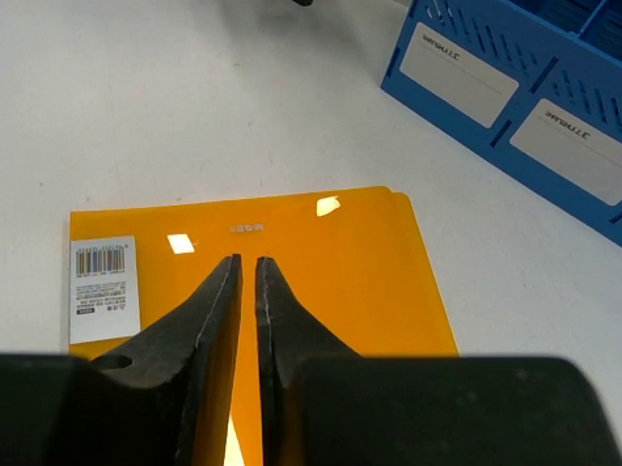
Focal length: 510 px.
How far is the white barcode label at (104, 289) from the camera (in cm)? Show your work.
True size ≈ 4.2 cm
Opposite edges: (69, 292), (136, 288)
Size in the image = √((136 − 69)² + (292 − 288)²) = 67 px
Depth = focal length × true size ÷ size in the image = 510 × 4.2 ÷ 67 = 32.0 cm
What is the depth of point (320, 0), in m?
0.508
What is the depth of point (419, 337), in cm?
34.1
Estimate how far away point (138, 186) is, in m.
0.384
